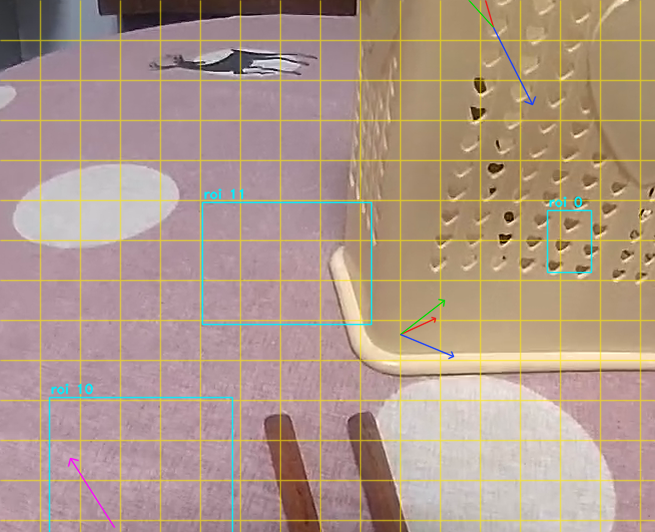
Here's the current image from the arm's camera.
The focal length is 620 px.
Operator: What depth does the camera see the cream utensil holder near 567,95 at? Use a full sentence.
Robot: Looking through the camera, the cream utensil holder near 567,95 is about 12.8cm away.
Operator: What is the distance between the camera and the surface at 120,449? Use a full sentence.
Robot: The surface at 120,449 is at a depth of 14.5cm.
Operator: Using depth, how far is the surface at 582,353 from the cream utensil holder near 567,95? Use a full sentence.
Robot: As the crow flies, the surface at 582,353 to the cream utensil holder near 567,95 is 9.1cm.
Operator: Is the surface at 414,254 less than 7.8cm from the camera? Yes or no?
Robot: No
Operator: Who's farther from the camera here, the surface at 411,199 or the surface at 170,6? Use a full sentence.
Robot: Comparing how far the surface at 411,199 and the surface at 170,6 are from the camera, the farther is the surface at 170,6.
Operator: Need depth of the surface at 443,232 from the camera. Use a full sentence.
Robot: In this image, the depth of the surface at 443,232 is roughly 15.1cm.
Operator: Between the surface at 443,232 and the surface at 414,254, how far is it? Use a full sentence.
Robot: Measured point to point, the surface at 414,254 and the surface at 443,232 are 1.0cm apart.
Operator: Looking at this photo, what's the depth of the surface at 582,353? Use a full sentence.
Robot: The distance between the lens and the surface at 582,353 is 18.6cm.
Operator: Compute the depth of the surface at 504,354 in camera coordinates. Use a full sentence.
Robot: The surface at 504,354 appears at a camera distance of 18.0cm.
